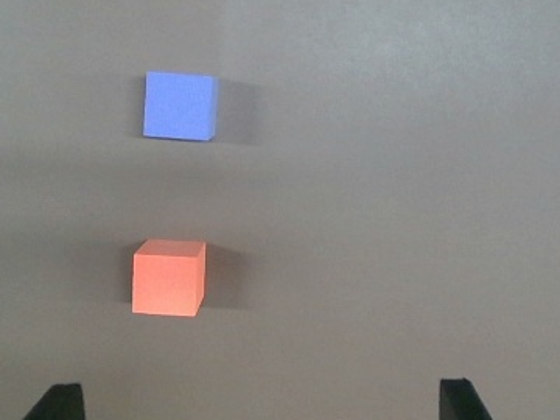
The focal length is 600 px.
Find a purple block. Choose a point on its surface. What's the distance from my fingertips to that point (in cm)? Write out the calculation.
Where the fingertips would meet: at (262, 391), depth ≈ 16.4 cm
Purple block: at (179, 103), depth ≈ 55.7 cm
Forward = object depth − fingertip depth = 55.7 − 16.4 = 39.3 cm
Right of the fingertips ≈ -10.3 cm
Down from the fingertips ≈ -12.3 cm
Total distance = √(forward² + right² + down²) = √(39.3² + (-10.3)² + (-12.3)²) = 42.4 cm
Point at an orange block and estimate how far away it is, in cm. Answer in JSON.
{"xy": [168, 276], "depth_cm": 58.5}
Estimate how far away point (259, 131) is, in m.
0.63
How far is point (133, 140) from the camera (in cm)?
62.8
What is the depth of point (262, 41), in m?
0.61
